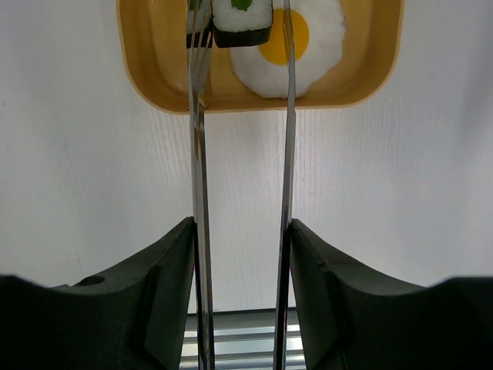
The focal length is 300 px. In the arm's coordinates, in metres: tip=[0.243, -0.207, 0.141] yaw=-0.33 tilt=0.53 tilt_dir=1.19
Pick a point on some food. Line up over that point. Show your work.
Food: at (242, 22)
Spot straight below the gripper: (241, 161)
Gap right in the image: about -0.001 m
Gap up in the image: about 0.107 m
Image right, in the arm's axes = (cos(yaw), sin(yaw)) = (cos(-0.33), sin(-0.33)) = (0.946, -0.324)
Image up, in the arm's axes = (-sin(yaw), cos(yaw)) = (0.324, 0.946)
Move = gap right * image right + gap up * image up = -0.001 * (0.946, -0.324) + 0.107 * (0.324, 0.946) = (0.034, 0.102) m
Goal = tip + move = (0.243, -0.207) + (0.034, 0.102) = (0.277, -0.105) m
Length of the move = sqrt(0.034^2 + 0.102^2) = 0.108 m
Lined up before the move (within 0.02 m)? 0.108 >= 0.02, so no
